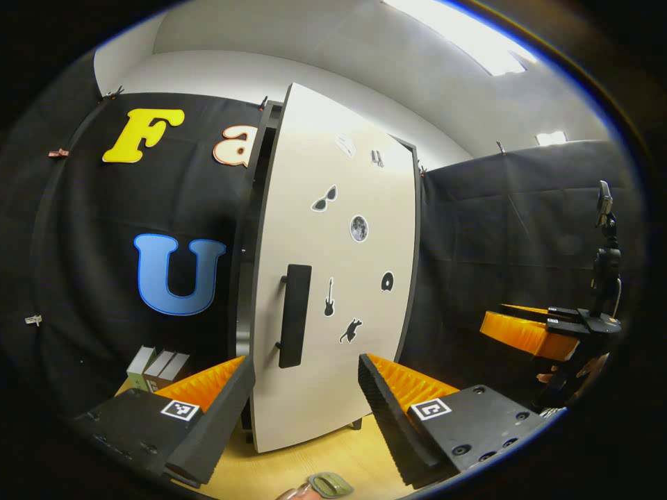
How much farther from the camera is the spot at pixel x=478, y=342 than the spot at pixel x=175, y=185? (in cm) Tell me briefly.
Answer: Approximately 21.5 centimetres.
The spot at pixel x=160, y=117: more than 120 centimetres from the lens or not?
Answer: nope
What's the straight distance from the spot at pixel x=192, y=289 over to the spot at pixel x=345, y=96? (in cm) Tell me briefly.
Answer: 170.7 centimetres or so.
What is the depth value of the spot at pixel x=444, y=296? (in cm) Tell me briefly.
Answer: About 101.5 centimetres.
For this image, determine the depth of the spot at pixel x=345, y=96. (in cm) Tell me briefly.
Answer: Maybe 129.3 centimetres.
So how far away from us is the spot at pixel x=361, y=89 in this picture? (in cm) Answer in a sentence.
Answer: It's 142.4 centimetres away.
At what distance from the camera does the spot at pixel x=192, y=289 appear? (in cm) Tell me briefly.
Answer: Maybe 62.9 centimetres.
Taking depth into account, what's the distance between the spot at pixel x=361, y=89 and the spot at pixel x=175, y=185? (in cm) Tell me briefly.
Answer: ~174.3 centimetres
